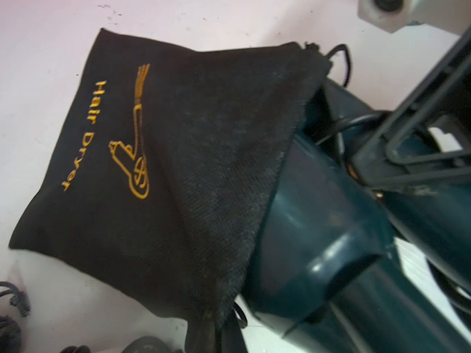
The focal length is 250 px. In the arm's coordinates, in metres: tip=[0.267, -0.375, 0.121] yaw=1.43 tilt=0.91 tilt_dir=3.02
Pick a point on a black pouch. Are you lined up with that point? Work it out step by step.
Black pouch: pixel (202, 135)
Where the gripper would land, going straight down: (221, 314)
Error right in the image ≈ -0.006 m
Error up in the image ≈ 0.072 m
Image right, in the arm's axes = (cos(yaw), sin(yaw)) = (cos(1.43), sin(1.43)) = (0.140, 0.990)
Image up, in the arm's axes = (-sin(yaw), cos(yaw)) = (-0.990, 0.140)
Move = error right · image right + error up · image up = -0.006 · (0.140, 0.990) + 0.072 · (-0.990, 0.140) = (-0.072, 0.004) m
Goal = tip + move = (0.267, -0.375) + (-0.072, 0.004) = (0.195, -0.371) m
Distance to move = √((-0.072)² + 0.004²) = 0.072 m
Lined up (within 0.02 m)? 0.072 ≥ 0.02, so no
